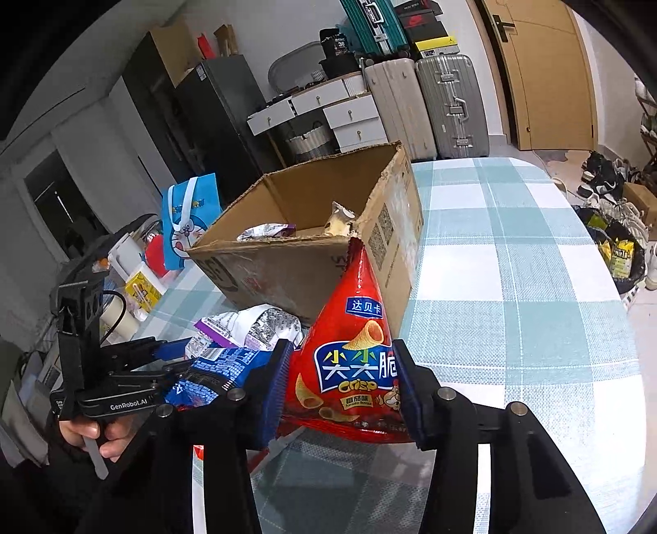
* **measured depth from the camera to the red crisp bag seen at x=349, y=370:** 9.5 cm
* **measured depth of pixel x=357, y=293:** 10.3 cm
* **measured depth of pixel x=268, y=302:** 22.1 cm
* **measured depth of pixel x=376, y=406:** 9.2 cm
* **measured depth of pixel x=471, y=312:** 18.8 cm
